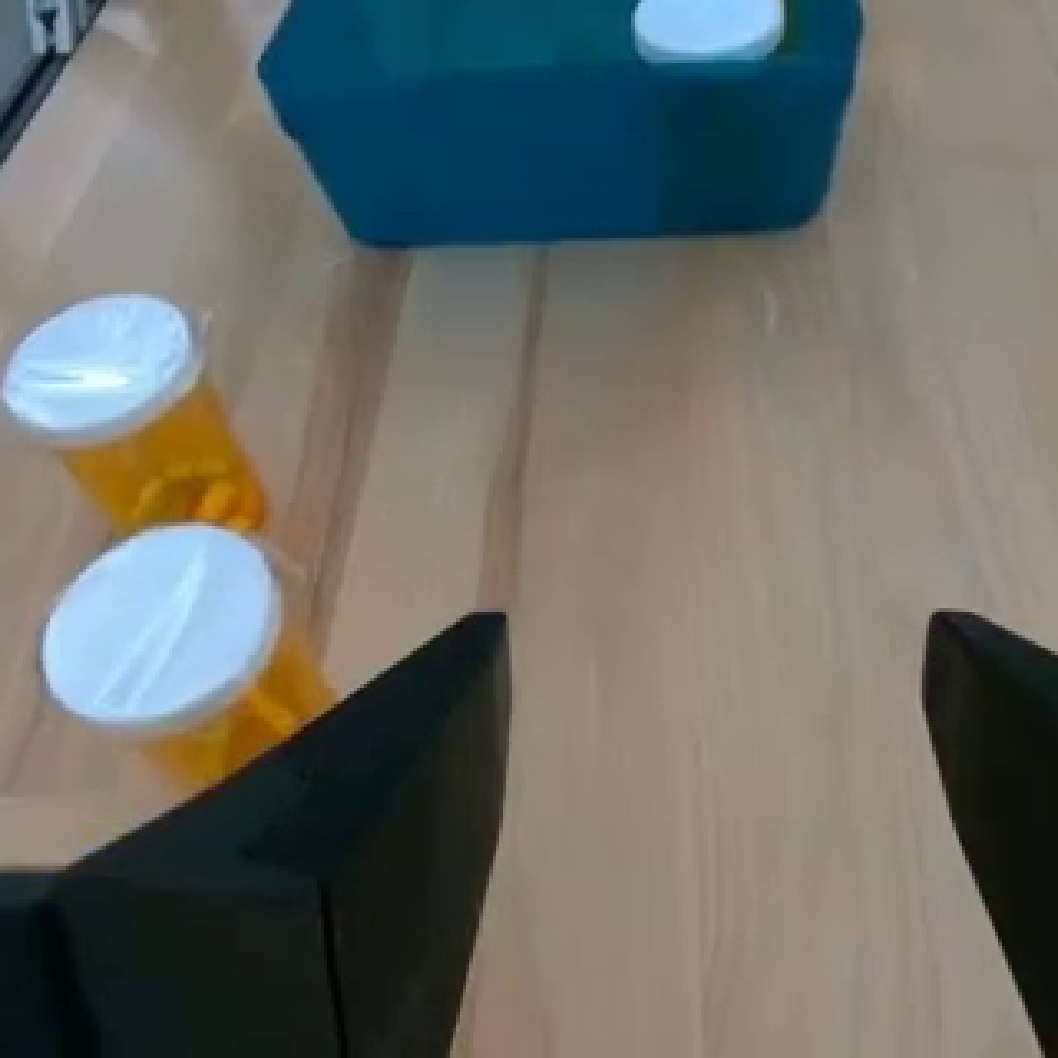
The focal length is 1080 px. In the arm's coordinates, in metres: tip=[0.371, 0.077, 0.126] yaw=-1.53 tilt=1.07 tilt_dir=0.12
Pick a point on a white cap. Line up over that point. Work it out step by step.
White cap: at (104, 365)
Going straight down, the gripper lands at: (755, 1005)
Offset right in the image ≈ -0.140 m
Offset up in the image ≈ 0.125 m
Image right, in the arm's axes = (cos(yaw), sin(yaw)) = (cos(-1.53), sin(-1.53)) = (0.041, -0.999)
Image up, in the arm's axes = (-sin(yaw), cos(yaw)) = (0.999, 0.041)
Move = offset right × image right + offset up × image up = -0.140 × (0.041, -0.999) + 0.125 × (0.999, 0.041) = (0.119, 0.145) m
New position = tip + move = (0.371, 0.077) + (0.119, 0.145) = (0.490, 0.222) m
Length of the move = √(0.119² + 0.145²) = 0.188 m
Already lined up (within 0.02 m)? 0.188 ≥ 0.02, so no
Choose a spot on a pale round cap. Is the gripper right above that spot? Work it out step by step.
Pale round cap: at (163, 616)
Going straight down, the gripper lands at: (755, 1005)
Offset right in the image ≈ -0.106 m
Offset up in the image ≈ 0.054 m
Image right, in the arm's axes = (cos(yaw), sin(yaw)) = (cos(-1.53), sin(-1.53)) = (0.041, -0.999)
Image up, in the arm's axes = (-sin(yaw), cos(yaw)) = (0.999, 0.041)
Move = offset right × image right + offset up × image up = -0.106 × (0.041, -0.999) + 0.054 × (0.999, 0.041) = (0.050, 0.108) m
New position = tip + move = (0.371, 0.077) + (0.050, 0.108) = (0.421, 0.185) m
Length of the move = √(0.050² + 0.108²) = 0.119 m
Lined up (within 0.02 m)? 0.119 ≥ 0.02, so no
